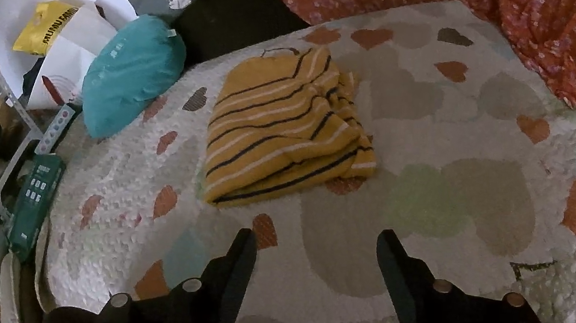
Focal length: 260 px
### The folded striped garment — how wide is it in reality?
Edge to edge, the folded striped garment spans 20.7 centimeters.

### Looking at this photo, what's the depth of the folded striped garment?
From the lens, the folded striped garment is about 33.1 centimeters away.

